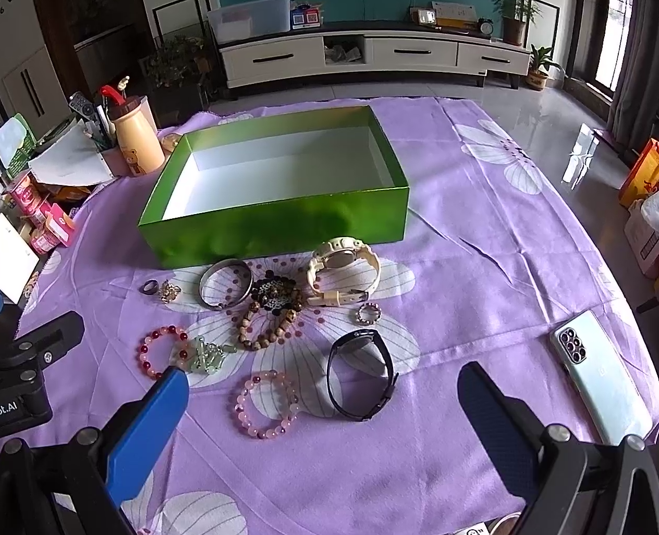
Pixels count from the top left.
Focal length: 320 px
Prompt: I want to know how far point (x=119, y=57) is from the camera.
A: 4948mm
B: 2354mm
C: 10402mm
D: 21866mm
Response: B

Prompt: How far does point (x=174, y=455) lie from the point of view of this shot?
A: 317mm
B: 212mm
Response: B

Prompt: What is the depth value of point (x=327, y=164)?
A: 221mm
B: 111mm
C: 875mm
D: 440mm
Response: D

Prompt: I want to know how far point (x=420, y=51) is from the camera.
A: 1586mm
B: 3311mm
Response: A

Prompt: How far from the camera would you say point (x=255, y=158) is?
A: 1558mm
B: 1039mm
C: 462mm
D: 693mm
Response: C

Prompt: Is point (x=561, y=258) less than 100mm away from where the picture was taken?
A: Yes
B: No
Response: B

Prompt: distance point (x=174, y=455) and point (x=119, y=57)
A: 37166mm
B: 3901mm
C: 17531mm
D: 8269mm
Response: B

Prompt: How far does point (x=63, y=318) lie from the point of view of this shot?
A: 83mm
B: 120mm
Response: B

